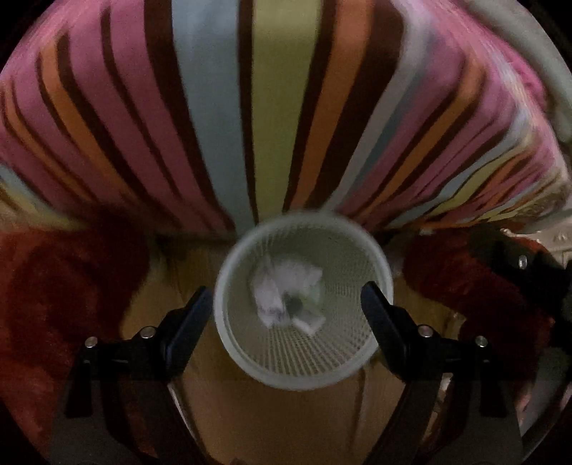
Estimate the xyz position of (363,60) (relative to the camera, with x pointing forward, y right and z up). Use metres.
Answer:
(0.085, 0.041, 0.091)

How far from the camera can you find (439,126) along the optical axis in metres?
0.125

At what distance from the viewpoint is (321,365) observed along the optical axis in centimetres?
28.7

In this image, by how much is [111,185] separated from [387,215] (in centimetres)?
36.0

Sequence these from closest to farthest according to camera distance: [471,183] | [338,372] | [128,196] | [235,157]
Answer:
[235,157] → [128,196] → [471,183] → [338,372]

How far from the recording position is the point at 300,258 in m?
0.466

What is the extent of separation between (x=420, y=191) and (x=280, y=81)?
0.210 metres

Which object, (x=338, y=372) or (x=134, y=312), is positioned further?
(x=134, y=312)

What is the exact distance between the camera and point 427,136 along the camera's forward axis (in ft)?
0.451

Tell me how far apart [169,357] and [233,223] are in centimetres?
24.4

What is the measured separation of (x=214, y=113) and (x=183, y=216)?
0.169 m

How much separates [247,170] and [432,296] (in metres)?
0.372

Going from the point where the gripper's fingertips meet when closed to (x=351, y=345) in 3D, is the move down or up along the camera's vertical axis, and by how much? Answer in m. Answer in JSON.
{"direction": "down", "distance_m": 0.144}

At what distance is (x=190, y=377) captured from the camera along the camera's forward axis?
40.7 centimetres

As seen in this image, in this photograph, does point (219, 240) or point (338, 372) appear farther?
point (219, 240)

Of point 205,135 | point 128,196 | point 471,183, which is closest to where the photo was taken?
point 205,135

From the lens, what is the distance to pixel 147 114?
0.100 meters

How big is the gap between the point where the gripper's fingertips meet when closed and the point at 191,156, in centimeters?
11.7

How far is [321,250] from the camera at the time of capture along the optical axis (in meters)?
0.418

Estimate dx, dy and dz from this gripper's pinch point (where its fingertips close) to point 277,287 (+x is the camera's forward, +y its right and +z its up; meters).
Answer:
(0.299, -0.016, -0.073)

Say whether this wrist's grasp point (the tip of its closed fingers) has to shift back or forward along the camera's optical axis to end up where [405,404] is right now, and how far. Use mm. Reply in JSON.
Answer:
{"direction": "back", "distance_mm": 91}

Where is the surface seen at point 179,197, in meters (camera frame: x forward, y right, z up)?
(0.199, -0.107, 0.036)

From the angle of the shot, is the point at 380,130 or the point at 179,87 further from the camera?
the point at 380,130

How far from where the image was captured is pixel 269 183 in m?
0.195

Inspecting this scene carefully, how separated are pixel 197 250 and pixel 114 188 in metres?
0.321

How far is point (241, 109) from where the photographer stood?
0.114m

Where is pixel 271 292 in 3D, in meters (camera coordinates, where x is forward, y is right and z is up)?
(0.411, -0.028, -0.114)
